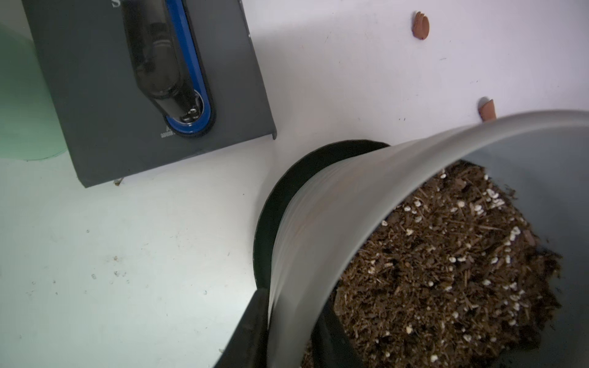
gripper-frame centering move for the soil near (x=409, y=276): right by 10.0 cm, down by 5.7 cm
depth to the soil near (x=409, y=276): 17.3 cm
